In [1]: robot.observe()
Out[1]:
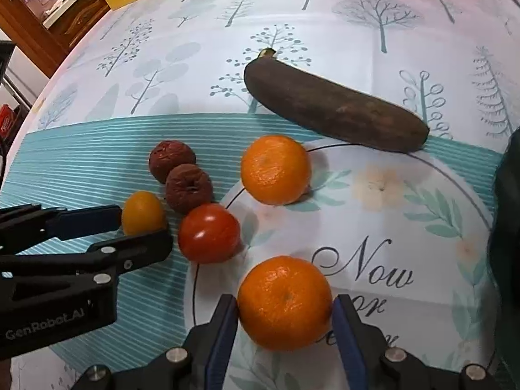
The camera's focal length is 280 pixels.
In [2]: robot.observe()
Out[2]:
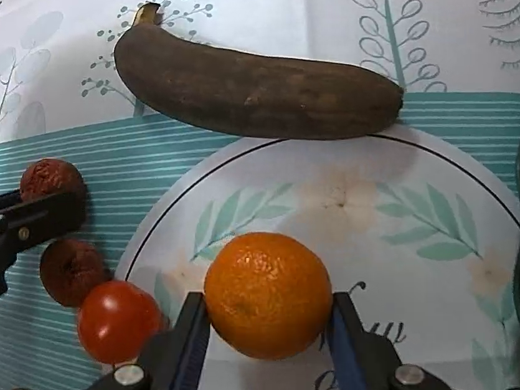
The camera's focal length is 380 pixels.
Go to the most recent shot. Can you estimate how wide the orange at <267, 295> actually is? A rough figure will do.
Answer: 4 centimeters
